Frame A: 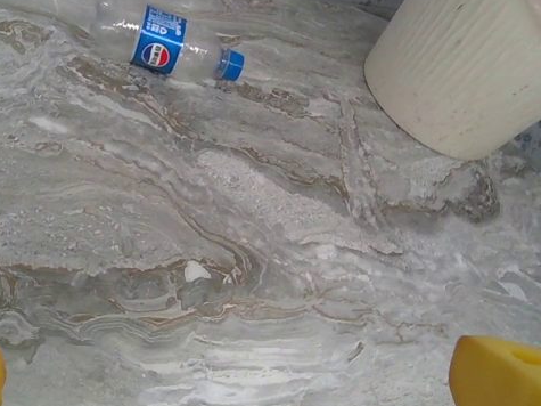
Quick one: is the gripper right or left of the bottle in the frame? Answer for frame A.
Right.
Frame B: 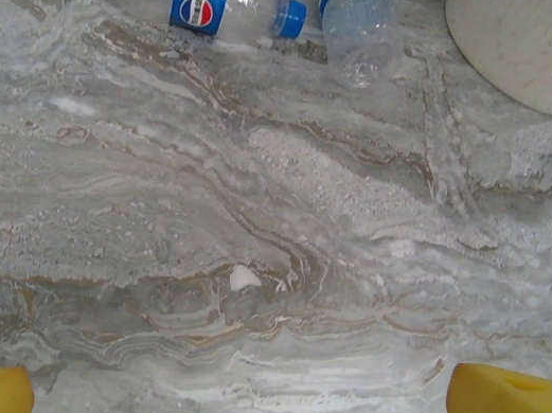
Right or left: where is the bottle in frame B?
Right.
